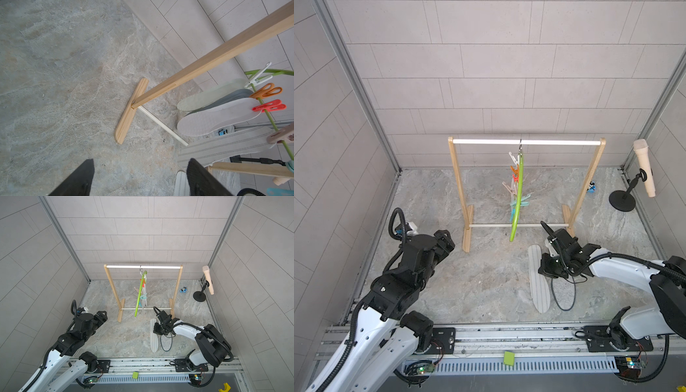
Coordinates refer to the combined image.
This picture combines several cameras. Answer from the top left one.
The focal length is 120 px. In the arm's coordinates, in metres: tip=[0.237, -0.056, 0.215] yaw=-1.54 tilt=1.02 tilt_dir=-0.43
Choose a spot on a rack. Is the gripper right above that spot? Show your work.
Rack: pixel (131, 111)
Spot straight below the gripper: (82, 154)
Offset right in the picture ≈ 0.111 m
Offset up in the picture ≈ 0.103 m
Picture right, in the arm's axes = (cos(yaw), sin(yaw)) = (cos(-1.54), sin(-1.54)) = (0.031, -1.000)
Picture up, in the arm's axes = (-sin(yaw), cos(yaw)) = (1.000, 0.031)
Move = offset right × picture right + offset up × picture up = 0.111 × (0.031, -1.000) + 0.103 × (1.000, 0.031) = (0.106, -0.108) m
Goal = tip + move = (0.237, -0.056) + (0.106, -0.108) = (0.343, -0.164) m
Distance to move = √(0.106² + (-0.108)²) = 0.151 m
Lined up (within 0.02 m)? 0.151 ≥ 0.02, so no
